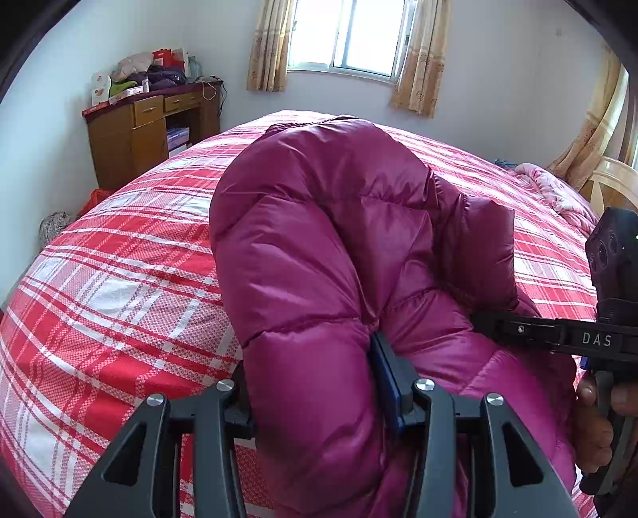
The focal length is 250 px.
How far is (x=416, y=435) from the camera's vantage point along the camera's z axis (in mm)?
63

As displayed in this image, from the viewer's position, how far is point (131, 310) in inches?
5.90

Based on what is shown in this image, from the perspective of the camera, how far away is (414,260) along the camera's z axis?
0.498 feet

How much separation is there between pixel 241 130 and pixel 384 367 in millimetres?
752

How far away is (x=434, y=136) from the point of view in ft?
5.582

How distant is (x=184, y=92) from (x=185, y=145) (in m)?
0.455

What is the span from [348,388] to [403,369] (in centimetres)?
2.3

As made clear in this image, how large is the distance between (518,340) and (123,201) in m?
0.487

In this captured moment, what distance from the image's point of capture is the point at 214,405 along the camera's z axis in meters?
0.066

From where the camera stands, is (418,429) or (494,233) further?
(494,233)

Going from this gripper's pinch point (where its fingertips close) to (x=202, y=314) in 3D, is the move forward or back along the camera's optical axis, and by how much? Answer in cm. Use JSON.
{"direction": "forward", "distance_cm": 3.6}

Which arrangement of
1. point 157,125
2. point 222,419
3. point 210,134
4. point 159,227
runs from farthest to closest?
1. point 210,134
2. point 157,125
3. point 159,227
4. point 222,419

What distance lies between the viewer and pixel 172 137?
4.390 feet

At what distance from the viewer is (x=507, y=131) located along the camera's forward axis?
4.757 ft

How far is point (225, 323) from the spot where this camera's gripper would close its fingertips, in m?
0.077

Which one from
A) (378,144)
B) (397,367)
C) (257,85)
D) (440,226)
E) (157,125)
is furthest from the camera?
(257,85)

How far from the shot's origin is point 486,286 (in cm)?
15.1

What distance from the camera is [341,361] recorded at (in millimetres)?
84

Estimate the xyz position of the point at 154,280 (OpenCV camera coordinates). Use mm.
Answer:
(-144, 5, 176)

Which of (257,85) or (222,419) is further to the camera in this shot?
(257,85)

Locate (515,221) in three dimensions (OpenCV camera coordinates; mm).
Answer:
(454, -125, 434)

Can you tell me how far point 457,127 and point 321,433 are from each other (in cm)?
231.8

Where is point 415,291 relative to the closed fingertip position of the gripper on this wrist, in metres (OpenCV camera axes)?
(0.059, -0.025, 0.017)

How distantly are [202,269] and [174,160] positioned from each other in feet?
1.289

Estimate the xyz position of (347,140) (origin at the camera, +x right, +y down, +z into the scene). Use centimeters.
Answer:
(1.6, -8.2, 13.4)

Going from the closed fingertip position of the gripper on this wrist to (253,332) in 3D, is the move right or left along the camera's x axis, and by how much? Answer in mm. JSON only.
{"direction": "left", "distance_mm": 25}

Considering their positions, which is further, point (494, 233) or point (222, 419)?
point (494, 233)
